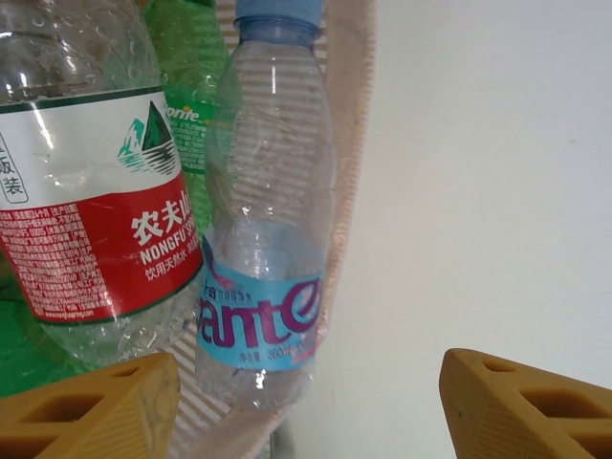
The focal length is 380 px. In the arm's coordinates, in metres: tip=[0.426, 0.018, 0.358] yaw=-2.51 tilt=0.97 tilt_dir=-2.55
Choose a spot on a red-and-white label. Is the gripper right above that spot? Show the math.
Red-and-white label: at (86, 191)
Going straight down, the gripper lands at: (166, 294)
Offset right in the picture ≈ -0.012 m
Offset up in the picture ≈ 0.038 m
Picture right, in the arm's axes = (cos(yaw), sin(yaw)) = (cos(-2.51), sin(-2.51)) = (-0.807, -0.590)
Picture up, in the arm's axes = (-sin(yaw), cos(yaw)) = (0.590, -0.807)
Move = offset right × picture right + offset up × picture up = -0.012 × (-0.807, -0.590) + 0.038 × (0.590, -0.807) = (0.032, -0.024) m
Goal = tip + move = (0.426, 0.018) + (0.032, -0.024) = (0.458, -0.006) m
Distance to move = √(0.032² + (-0.024)²) = 0.040 m
Lined up (within 0.02 m)? 0.040 ≥ 0.02, so no
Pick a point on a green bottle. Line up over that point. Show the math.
Green bottle: at (191, 57)
Going straight down, the gripper lands at: (166, 294)
Offset right in the picture ≈ 0.058 m
Offset up in the picture ≈ 0.067 m
Picture right, in the arm's axes = (cos(yaw), sin(yaw)) = (cos(-2.51), sin(-2.51)) = (-0.807, -0.590)
Picture up, in the arm's axes = (-sin(yaw), cos(yaw)) = (0.590, -0.807)
Move = offset right × picture right + offset up × picture up = 0.058 × (-0.807, -0.590) + 0.067 × (0.590, -0.807) = (-0.007, -0.088) m
Goal = tip + move = (0.426, 0.018) + (-0.007, -0.088) = (0.419, -0.070) m
Distance to move = √((-0.007)² + (-0.088)²) = 0.088 m
Lined up to begin with (within 0.02 m)? 0.088 ≥ 0.02, so no
